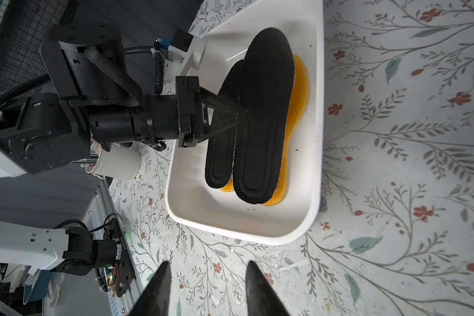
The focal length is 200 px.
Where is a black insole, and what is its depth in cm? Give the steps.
Position in the image: (267, 69)
Edge pixels: (256, 203), (270, 28)
Size in the image = sqrt((270 - 256)^2 + (203 - 28)^2) = 176 px
Real size ≈ 23.3 cm
Depth = focal length * real size / size in the image = 200 * 23.3 / 176 = 26.5 cm
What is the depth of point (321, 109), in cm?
20.8
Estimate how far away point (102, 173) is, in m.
0.519
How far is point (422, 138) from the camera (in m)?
0.205
